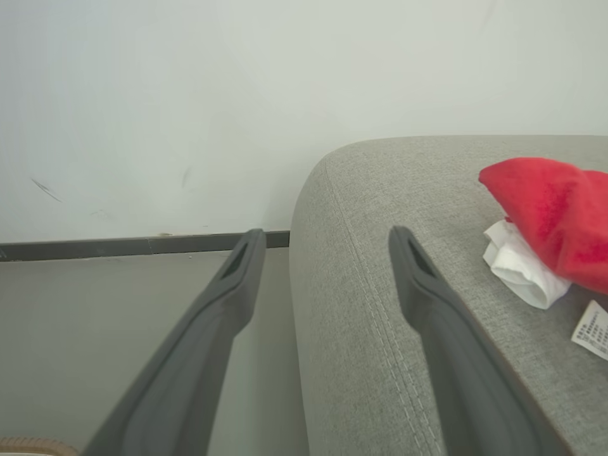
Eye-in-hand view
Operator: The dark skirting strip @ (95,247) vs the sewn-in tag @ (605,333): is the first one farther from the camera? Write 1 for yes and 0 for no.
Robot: 1
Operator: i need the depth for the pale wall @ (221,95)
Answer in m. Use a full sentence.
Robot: Seen from the camera, the pale wall @ (221,95) lies at a depth of 0.566 m.
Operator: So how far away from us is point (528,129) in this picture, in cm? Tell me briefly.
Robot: From the lens, point (528,129) is about 63.6 cm away.
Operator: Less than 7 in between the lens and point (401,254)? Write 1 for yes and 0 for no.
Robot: 1
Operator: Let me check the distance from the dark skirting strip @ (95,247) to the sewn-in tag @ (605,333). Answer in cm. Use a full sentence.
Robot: The actual distance between the dark skirting strip @ (95,247) and the sewn-in tag @ (605,333) is close to 85.2 cm.
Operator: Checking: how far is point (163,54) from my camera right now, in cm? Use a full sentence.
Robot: Relative to the camera, point (163,54) sits at a depth of 52.1 cm.
